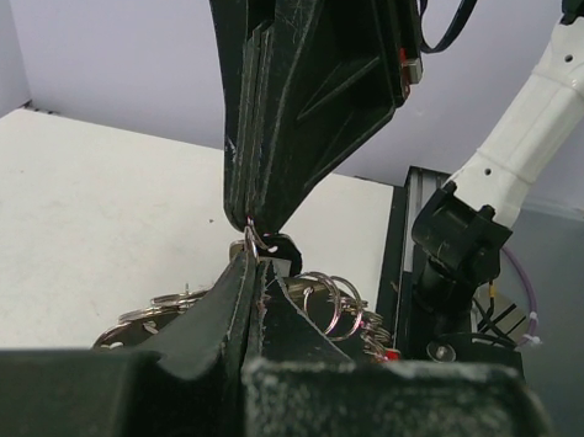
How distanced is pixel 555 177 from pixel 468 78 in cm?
20.9

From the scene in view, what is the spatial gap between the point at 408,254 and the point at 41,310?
45.6 cm

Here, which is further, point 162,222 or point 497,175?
point 162,222

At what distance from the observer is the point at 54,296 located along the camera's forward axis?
0.534 meters

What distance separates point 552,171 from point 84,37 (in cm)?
81.4

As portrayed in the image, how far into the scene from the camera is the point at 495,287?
621 millimetres

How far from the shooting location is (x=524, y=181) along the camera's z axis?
0.469m

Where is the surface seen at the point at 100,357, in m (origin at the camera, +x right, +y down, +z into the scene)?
(-0.014, 0.010, 0.034)

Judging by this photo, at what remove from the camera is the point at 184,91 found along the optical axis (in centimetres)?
84.9

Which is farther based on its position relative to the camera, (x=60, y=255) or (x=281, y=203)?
(x=60, y=255)

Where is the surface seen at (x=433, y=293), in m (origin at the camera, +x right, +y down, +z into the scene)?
(0.160, 0.085, 0.558)

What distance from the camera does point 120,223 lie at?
0.646m

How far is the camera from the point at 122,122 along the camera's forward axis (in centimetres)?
92.1

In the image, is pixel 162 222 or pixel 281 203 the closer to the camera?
pixel 281 203

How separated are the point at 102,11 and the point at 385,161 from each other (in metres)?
0.545

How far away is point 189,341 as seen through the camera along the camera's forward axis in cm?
8.1

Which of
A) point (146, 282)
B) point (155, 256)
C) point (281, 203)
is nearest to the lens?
point (281, 203)

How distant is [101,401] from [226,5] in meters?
0.167

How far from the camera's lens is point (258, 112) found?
0.523 ft

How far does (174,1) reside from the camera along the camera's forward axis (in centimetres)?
76.3

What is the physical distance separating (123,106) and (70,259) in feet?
1.353

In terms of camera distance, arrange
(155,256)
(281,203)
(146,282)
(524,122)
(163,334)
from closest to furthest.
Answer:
(163,334), (281,203), (524,122), (146,282), (155,256)

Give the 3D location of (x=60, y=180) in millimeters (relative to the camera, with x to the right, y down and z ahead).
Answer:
(-348, -58, 711)
